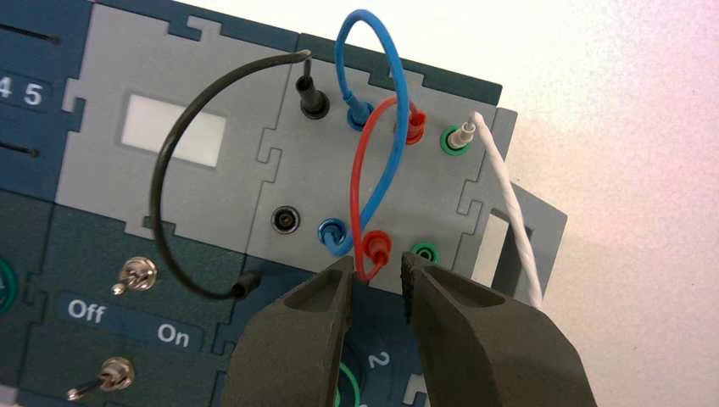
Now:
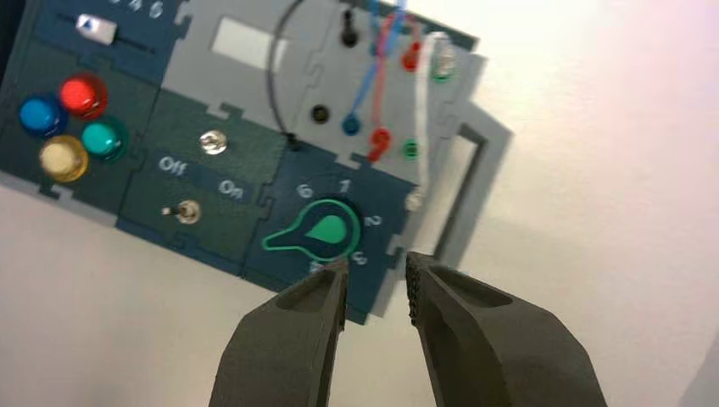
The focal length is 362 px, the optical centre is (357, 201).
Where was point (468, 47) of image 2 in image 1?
[488, 101]
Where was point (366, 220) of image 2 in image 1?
[369, 360]
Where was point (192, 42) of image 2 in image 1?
[91, 135]
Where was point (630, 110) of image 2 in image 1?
[699, 137]
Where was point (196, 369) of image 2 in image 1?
out of view
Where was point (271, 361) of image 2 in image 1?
on the gripper
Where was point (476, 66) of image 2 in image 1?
[501, 125]
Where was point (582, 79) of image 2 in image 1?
[630, 104]
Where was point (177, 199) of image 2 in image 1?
[99, 357]
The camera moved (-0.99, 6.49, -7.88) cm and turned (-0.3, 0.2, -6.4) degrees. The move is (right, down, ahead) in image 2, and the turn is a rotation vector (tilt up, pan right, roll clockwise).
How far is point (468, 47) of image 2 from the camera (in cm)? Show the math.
Same point in image 1: (488, 101)
Lens distortion: small
With the camera's turn undone = (488, 101) rotated by (0.3, -0.2, 6.4) degrees = (497, 114)
Disparity in y = 114 - 47 = 67 px
Pixels from centre = 114 - 201 = -87 px
Depth = (focal length * move down - pixels from centre * move ahead) / disparity = (362 * 6.49 - (-87) * (-7.88)) / 67 = (2349.38 - 685.56) / 67 = 1663.82 / 67 = 24.8 cm
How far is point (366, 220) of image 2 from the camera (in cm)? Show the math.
Same point in image 1: (369, 360)
Lens distortion: small
With the camera's turn undone = (369, 360) rotated by (0.3, -0.2, 6.4) degrees = (350, 358)
Disparity in y = 358 - 220 = 138 px
Pixels from centre = 358 - 201 = 157 px
Depth = (focal length * move down - pixels from centre * move ahead) / disparity = (362 * 6.49 - 157 * (-7.88)) / 138 = (2349.38 - (-1237.16)) / 138 = 3586.54 / 138 = 26.0 cm
